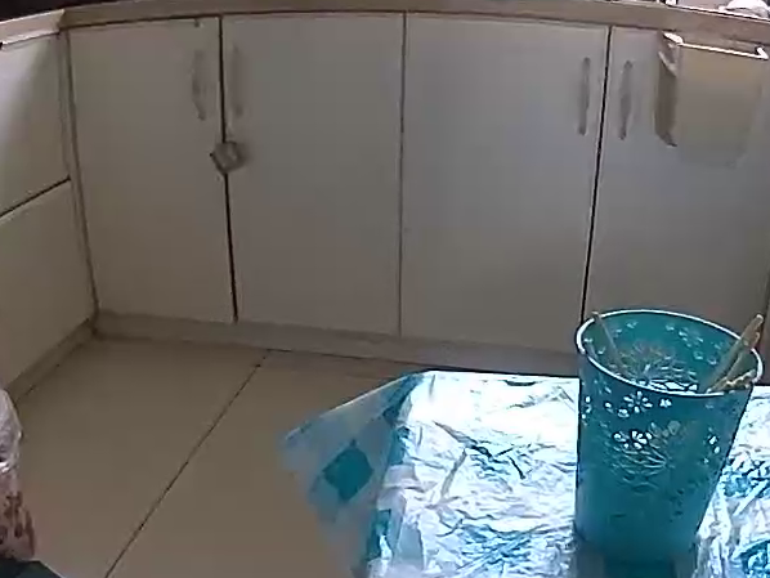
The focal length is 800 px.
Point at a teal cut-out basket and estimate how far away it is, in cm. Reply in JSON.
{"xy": [652, 438], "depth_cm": 53.6}
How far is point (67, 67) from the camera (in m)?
1.470
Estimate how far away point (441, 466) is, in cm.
68.9
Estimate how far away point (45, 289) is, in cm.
154.1
